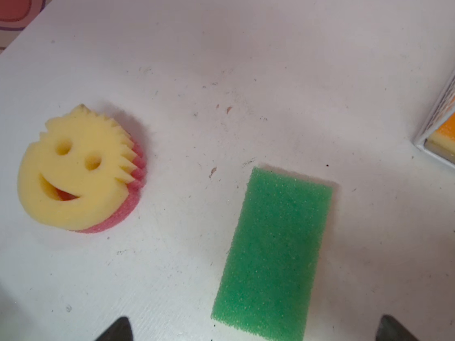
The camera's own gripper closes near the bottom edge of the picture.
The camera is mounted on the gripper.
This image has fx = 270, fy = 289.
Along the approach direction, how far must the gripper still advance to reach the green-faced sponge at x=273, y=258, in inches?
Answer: roughly 3.9 inches
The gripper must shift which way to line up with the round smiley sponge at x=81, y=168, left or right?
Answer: left
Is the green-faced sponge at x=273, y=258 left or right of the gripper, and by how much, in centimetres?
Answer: right by 2.0 centimetres
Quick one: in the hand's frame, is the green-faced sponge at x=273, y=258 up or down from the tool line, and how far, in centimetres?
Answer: down by 6.2 centimetres
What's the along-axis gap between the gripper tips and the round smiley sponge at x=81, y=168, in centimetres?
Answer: roughly 15.2 centimetres
